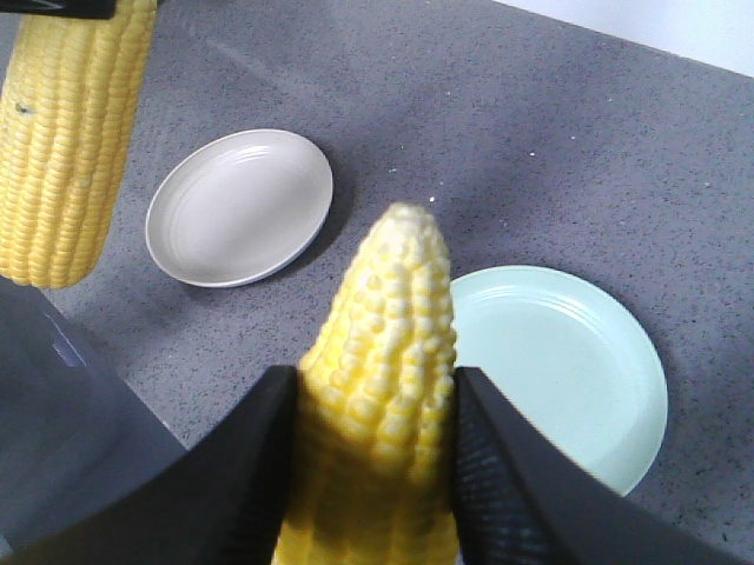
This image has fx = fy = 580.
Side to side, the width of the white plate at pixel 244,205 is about 0.197 m.
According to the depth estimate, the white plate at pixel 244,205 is 0.614 m from the camera.
